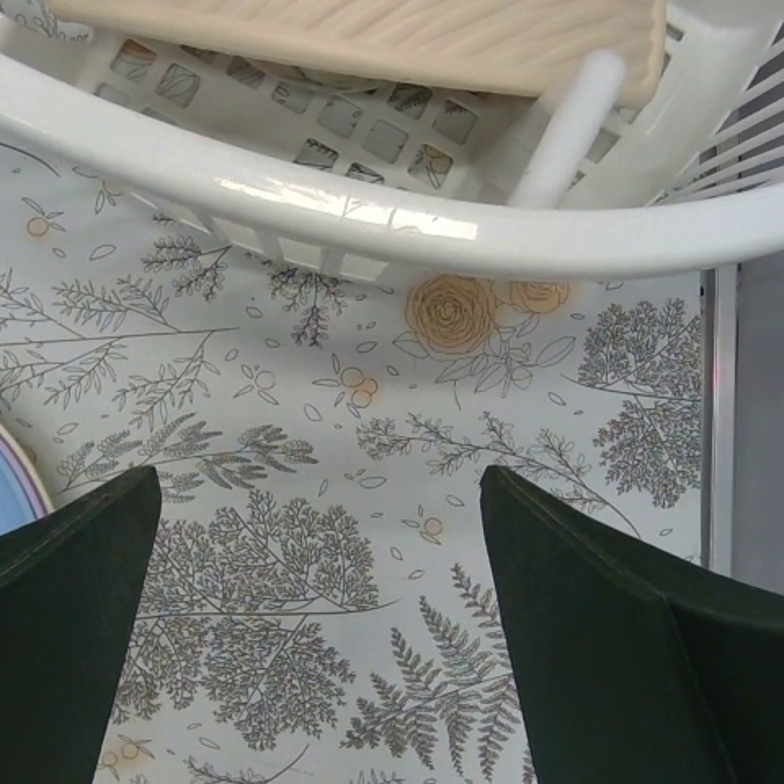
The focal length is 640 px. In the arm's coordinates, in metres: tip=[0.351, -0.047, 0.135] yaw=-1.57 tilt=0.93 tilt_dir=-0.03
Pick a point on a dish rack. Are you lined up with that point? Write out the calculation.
Dish rack: at (325, 175)
Spot straight below the gripper: (310, 462)
Offset right in the picture ≈ 0.000 m
Offset up in the picture ≈ 0.056 m
Picture right, in the arm's axes = (cos(yaw), sin(yaw)) = (cos(-1.57), sin(-1.57)) = (0.001, -1.000)
Picture up, in the arm's axes = (-sin(yaw), cos(yaw)) = (1.000, 0.001)
Move = offset right · picture right + offset up · picture up = 0.000 · (0.001, -1.000) + 0.056 · (1.000, 0.001) = (0.056, 0.000) m
Target = tip + move = (0.351, -0.047) + (0.056, 0.000) = (0.407, -0.047) m
Distance to move = √(0.056² + 0.000²) = 0.056 m
Lined up (within 0.02 m)? 0.056 ≥ 0.02, so no
